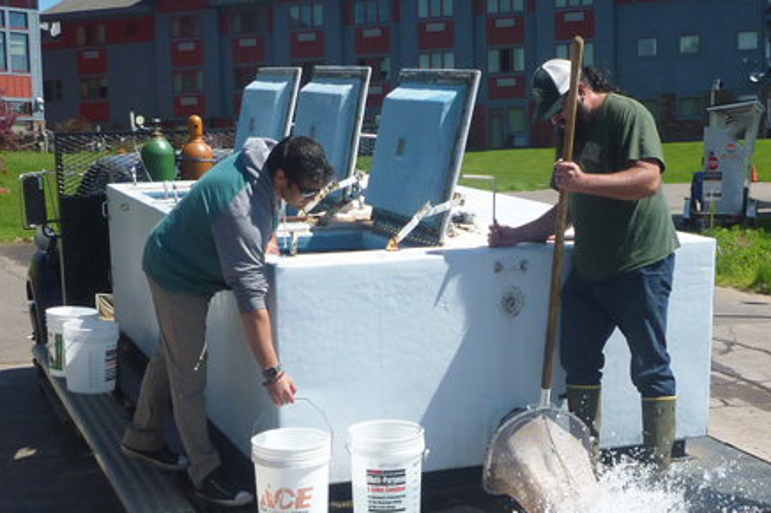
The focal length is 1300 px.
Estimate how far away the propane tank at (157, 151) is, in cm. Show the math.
Edges: (155, 121), (159, 181)
Physical size ≈ 37.9 cm
Size in the image = √((159 − 155)² + (181 − 121)²) = 60 px
Distance = focal length × physical size / size in the image = 1300 × 37.9 / 60 = 821.2 cm
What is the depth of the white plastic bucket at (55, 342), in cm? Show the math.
Edges: (62, 305), (62, 370)
Physical size ≈ 35.4 cm
Size in the image = 370 − 305 = 65 px
Distance = focal length × physical size / size in the image = 1300 × 35.4 / 65 = 708.0 cm
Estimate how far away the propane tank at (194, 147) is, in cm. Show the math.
Edges: (194, 113), (194, 181)
Physical size ≈ 41.3 cm
Size in the image = 181 − 113 = 68 px
Distance = focal length × physical size / size in the image = 1300 × 41.3 / 68 = 789.6 cm
